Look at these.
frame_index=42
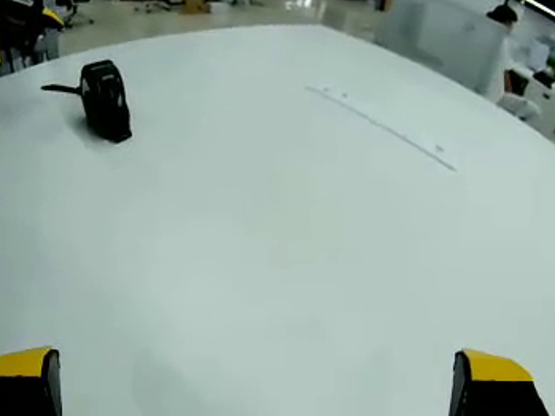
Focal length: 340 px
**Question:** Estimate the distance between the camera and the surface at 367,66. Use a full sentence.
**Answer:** In camera coordinates, the surface at 367,66 has a depth of 72.5 centimetres.

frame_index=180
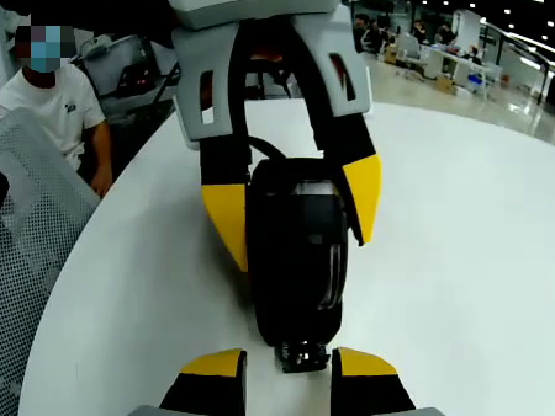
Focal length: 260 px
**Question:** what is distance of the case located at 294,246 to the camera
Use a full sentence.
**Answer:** From the lens, the case located at 294,246 is about 10.3 centimetres away.

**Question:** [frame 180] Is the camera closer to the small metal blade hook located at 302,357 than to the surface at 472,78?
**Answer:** Yes

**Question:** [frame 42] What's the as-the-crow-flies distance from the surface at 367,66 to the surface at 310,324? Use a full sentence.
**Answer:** distance from the surface at 367,66 to the surface at 310,324 is roughly 67.0 centimetres

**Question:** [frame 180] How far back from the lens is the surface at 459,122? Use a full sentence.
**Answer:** From where the picture was taken, the surface at 459,122 is about 39.5 centimetres away.

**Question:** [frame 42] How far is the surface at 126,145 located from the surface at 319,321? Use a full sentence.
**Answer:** A string stretched from the surface at 126,145 to the surface at 319,321 would measure 27.9 centimetres.

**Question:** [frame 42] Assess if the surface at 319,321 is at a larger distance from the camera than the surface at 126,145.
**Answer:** No

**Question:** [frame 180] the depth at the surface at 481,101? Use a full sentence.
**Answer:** The picture puts the surface at 481,101 at a depth of 290.9 centimetres.

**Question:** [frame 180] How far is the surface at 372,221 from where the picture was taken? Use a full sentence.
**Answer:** The camera sees the surface at 372,221 at a depth of 13.1 centimetres.

